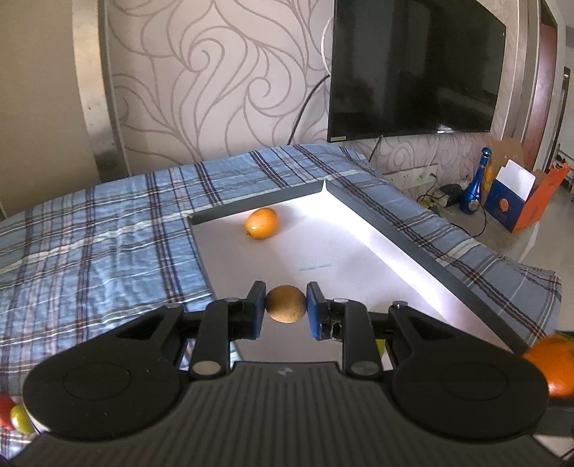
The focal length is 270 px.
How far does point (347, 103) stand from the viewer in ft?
1.815

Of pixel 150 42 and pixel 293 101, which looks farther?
pixel 293 101

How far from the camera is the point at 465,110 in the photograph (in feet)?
2.502

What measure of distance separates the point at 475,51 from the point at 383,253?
0.934 metres

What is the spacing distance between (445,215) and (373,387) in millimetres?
1134

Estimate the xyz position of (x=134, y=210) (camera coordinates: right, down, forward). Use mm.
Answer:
(-218, -22, 340)

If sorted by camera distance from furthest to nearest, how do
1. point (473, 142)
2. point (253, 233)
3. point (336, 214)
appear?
point (473, 142) → point (336, 214) → point (253, 233)

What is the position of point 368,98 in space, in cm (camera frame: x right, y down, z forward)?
(19.5, -30.3, 56.8)

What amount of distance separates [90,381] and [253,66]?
0.589 metres

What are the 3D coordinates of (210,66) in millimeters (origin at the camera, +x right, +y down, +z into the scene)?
(-155, -322, 458)

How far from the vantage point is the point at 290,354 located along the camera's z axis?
183 millimetres

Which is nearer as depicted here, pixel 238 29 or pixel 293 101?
pixel 238 29

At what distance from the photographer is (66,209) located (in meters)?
0.311

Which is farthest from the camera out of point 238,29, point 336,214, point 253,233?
point 238,29

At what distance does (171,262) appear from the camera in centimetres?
26.5

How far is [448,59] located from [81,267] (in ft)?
3.254

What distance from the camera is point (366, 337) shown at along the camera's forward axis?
7.4 cm

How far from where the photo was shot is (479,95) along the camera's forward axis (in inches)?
29.74

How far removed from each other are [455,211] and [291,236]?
3.366ft

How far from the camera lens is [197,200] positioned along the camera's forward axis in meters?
0.364

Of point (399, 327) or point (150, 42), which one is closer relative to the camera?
point (399, 327)

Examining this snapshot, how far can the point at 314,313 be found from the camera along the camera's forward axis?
0.113 m

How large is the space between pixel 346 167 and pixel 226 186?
7.82 inches
